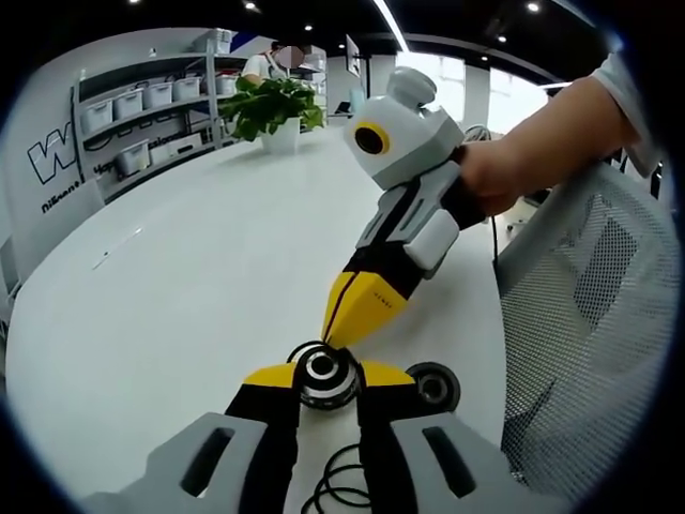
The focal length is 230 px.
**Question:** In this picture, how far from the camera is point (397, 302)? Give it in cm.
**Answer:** ~11.8 centimeters

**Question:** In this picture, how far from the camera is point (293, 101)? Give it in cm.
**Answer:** ~58.3 centimeters

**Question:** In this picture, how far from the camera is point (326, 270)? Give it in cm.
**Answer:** ~22.3 centimeters

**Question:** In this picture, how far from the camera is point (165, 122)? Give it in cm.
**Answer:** ~166.1 centimeters

